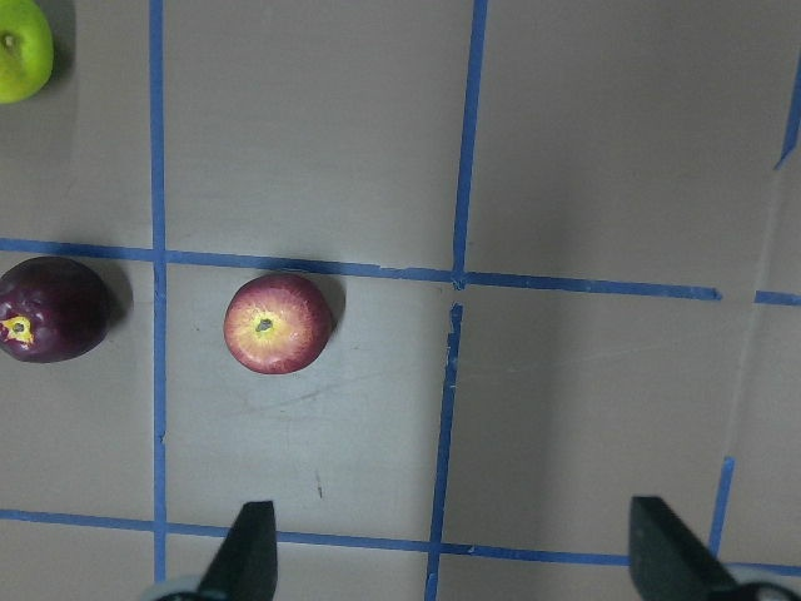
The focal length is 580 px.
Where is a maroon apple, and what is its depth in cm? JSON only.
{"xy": [49, 309], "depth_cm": 40.2}
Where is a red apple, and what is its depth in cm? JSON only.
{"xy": [278, 324], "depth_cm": 40.9}
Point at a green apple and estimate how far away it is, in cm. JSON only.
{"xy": [19, 46], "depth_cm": 39.3}
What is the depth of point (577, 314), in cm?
46.4
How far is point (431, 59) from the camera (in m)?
0.43
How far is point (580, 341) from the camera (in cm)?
46.8
